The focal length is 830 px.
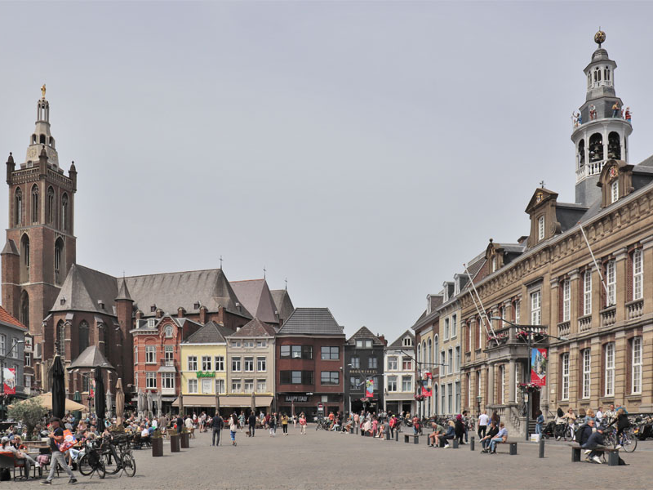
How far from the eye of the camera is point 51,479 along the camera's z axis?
63.2 ft

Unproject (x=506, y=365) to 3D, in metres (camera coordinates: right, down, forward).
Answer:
(10.33, 6.91, 47.48)

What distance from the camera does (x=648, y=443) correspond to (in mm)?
28225

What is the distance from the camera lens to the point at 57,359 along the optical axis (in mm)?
30139

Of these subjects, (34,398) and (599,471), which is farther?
(34,398)

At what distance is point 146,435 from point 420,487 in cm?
2357

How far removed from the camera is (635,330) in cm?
3324

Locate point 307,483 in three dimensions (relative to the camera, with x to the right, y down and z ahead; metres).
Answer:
(-0.39, 4.89, 17.04)

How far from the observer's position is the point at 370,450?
1236 inches

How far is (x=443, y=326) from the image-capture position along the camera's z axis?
67525mm

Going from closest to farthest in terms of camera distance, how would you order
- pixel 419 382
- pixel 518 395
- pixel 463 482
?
pixel 463 482 < pixel 518 395 < pixel 419 382

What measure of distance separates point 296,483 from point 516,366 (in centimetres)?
2955

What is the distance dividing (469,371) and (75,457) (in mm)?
40559

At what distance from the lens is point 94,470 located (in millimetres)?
20579

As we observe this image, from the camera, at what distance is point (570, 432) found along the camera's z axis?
35.7 metres

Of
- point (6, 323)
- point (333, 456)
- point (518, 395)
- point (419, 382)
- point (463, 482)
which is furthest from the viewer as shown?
point (419, 382)

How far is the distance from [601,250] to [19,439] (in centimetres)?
2499

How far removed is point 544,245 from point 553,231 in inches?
35.1

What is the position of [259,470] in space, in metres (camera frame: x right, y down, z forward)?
(-1.71, 5.75, 21.13)

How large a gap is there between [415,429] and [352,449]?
36.9 feet

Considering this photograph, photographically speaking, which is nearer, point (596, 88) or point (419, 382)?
point (596, 88)

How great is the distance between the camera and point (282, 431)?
6573 cm

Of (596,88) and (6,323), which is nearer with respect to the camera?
(596,88)
